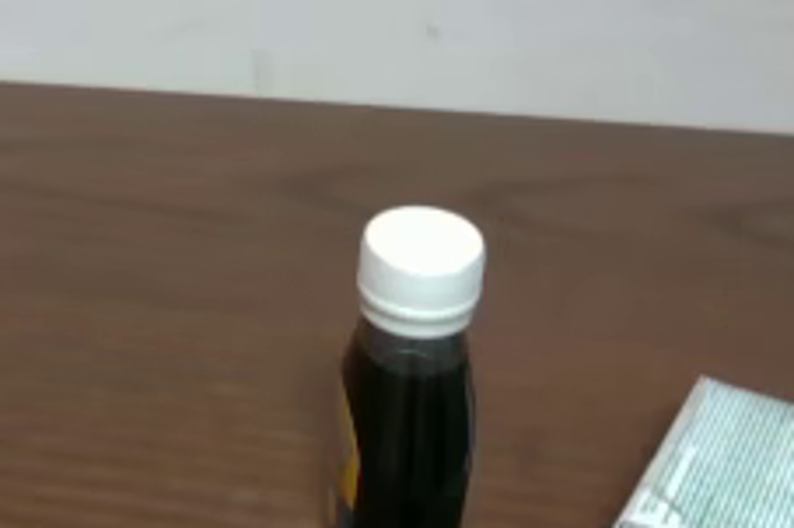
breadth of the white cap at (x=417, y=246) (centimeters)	3
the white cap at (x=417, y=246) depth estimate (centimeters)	27
